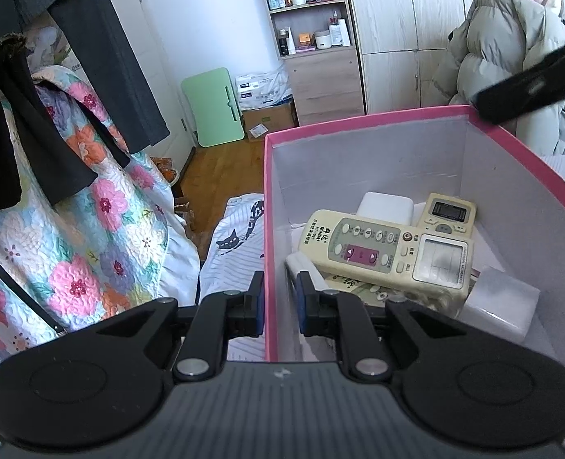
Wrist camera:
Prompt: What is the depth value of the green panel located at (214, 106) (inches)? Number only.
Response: 84.6

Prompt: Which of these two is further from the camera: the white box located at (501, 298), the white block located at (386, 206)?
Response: white block

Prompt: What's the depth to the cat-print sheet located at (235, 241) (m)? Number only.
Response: 0.324

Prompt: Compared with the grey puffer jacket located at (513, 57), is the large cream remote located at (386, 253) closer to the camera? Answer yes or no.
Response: yes

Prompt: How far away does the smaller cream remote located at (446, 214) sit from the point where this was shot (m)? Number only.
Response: 0.269

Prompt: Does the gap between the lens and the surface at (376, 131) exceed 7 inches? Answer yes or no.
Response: yes

